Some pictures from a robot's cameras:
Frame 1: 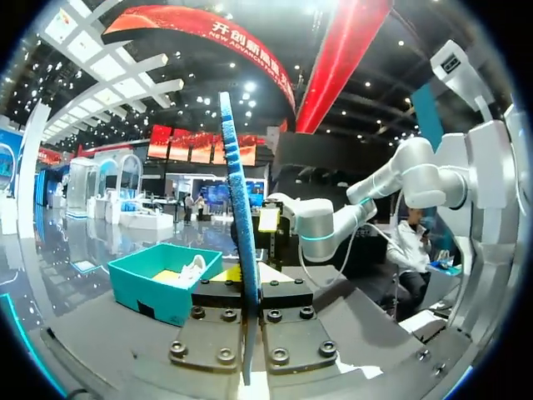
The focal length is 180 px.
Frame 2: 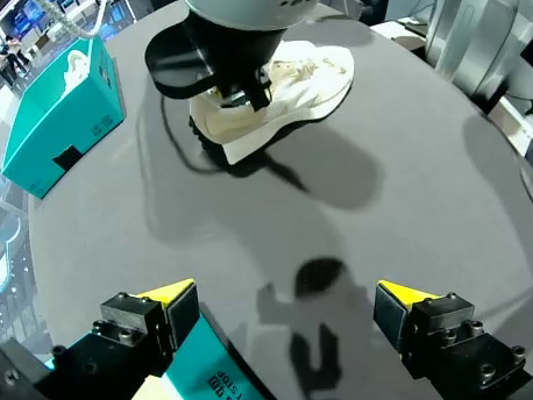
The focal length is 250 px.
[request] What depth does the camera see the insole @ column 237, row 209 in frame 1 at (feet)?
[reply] Approx. 0.3 feet.
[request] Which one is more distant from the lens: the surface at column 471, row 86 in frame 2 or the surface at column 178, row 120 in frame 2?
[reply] The surface at column 471, row 86 in frame 2.
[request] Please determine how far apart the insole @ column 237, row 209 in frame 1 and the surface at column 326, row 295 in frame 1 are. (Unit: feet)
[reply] Approx. 2.3 feet.
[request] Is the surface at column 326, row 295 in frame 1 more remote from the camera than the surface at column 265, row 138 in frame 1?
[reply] No.
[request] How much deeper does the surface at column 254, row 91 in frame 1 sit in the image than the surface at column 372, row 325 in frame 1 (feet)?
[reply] Approx. 13.9 feet.
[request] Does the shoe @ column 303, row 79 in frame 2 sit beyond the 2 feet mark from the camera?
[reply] No.
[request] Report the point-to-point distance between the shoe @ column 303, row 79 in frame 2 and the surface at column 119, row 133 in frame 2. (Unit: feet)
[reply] Approx. 1.2 feet.
